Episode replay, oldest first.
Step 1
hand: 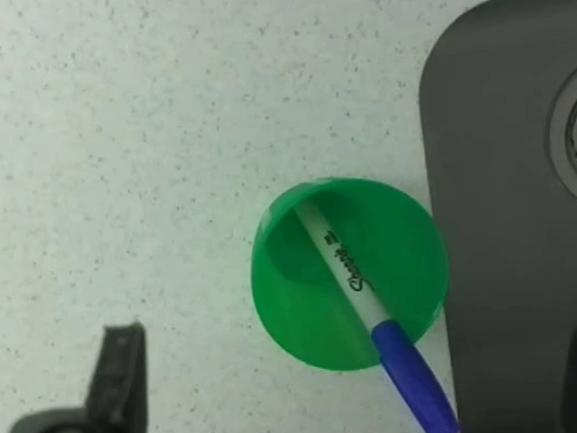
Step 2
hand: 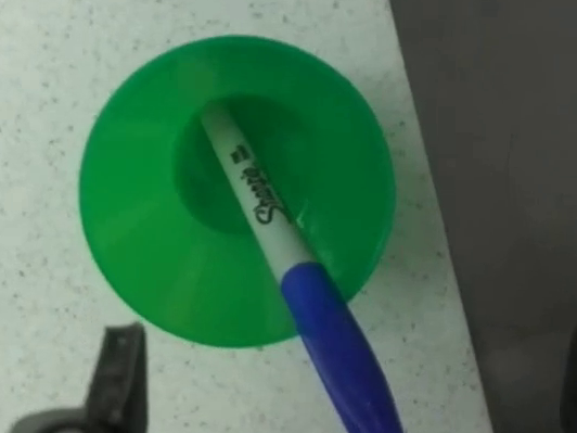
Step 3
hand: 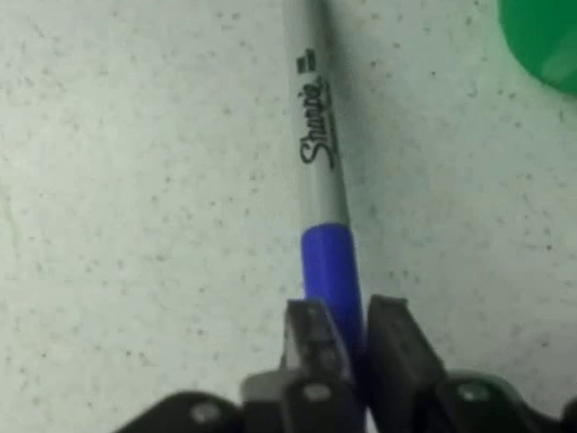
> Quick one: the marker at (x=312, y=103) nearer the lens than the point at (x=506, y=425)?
No
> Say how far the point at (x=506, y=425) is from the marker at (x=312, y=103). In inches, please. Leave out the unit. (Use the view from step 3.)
4.5
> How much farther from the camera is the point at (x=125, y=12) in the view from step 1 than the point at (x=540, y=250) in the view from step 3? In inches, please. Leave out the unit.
5.3
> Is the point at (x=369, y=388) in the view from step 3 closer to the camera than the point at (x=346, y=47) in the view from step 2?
Yes
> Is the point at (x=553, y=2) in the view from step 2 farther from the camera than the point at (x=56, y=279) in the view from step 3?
Yes
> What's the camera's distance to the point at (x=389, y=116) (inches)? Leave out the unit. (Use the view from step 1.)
15.3
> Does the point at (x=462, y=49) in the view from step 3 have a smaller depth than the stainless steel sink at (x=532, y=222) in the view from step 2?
Yes
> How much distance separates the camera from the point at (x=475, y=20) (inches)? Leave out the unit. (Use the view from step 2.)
10.6
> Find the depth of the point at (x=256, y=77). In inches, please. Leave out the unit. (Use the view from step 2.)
7.8
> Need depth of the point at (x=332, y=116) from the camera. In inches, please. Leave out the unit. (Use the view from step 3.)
8.4
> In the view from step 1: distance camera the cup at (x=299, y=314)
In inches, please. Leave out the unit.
13.1
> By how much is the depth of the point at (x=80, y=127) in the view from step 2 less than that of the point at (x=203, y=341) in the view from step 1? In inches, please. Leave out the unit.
4.9
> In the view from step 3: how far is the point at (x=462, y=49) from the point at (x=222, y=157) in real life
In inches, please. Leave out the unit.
2.9
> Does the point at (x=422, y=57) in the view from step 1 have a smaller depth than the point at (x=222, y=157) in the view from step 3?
No
